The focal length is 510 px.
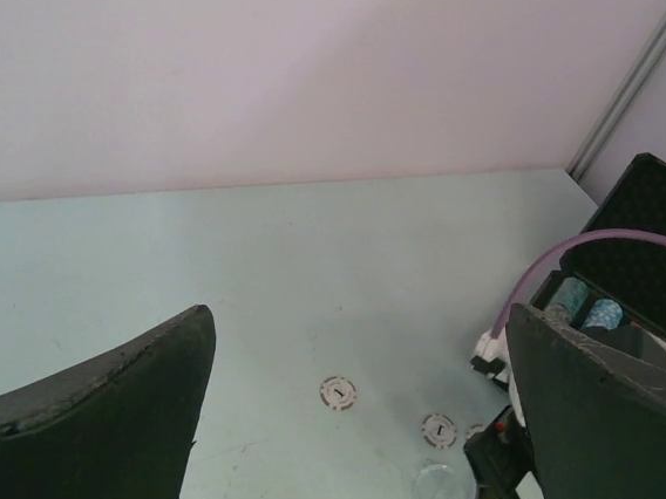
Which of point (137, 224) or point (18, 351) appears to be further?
point (137, 224)

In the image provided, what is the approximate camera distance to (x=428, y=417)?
0.56 m

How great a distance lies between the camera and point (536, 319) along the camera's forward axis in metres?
0.12

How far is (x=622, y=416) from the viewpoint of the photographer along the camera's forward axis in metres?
0.08

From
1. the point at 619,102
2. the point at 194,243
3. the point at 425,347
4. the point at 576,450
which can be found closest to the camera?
the point at 576,450

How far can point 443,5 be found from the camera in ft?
2.15

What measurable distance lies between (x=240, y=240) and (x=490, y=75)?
0.45m

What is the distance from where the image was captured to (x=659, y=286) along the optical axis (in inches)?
26.16

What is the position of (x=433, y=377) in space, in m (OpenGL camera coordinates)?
(0.121, -0.154, -0.596)

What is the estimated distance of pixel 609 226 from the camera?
2.268 feet

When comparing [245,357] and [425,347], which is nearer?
[245,357]

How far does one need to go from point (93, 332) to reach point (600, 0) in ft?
2.70

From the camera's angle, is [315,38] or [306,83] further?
[306,83]

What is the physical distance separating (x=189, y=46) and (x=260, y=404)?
416mm

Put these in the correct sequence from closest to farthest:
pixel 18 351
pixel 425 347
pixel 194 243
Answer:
pixel 18 351, pixel 425 347, pixel 194 243

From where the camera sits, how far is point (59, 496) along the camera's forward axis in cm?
7.6

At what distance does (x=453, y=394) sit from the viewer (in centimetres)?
58.6

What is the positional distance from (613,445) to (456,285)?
639 mm

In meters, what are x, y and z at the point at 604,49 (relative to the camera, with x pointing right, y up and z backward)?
(0.446, 0.328, -0.799)

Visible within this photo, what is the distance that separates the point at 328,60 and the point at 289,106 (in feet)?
0.27

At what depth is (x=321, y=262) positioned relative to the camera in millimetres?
691

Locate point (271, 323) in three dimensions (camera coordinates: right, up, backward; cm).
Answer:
(-7.2, -8.9, -60.8)

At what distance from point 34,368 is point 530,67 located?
30.68 inches
